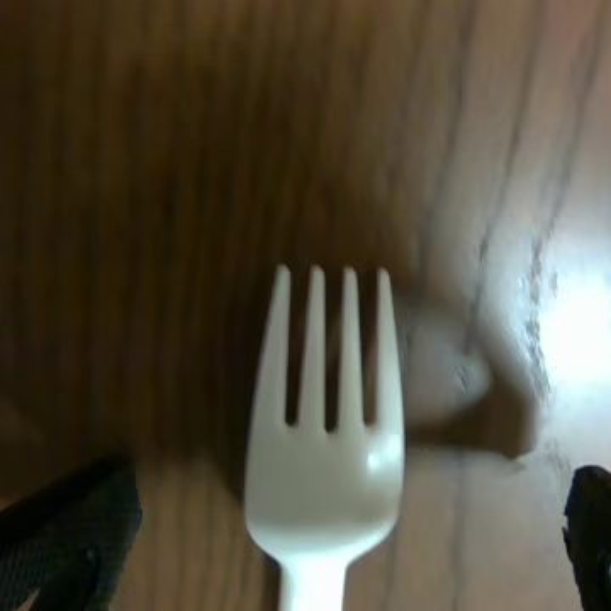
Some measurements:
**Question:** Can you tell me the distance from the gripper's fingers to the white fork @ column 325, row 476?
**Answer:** approx. 0.5in

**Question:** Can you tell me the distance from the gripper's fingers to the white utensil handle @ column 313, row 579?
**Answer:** approx. 0.7in

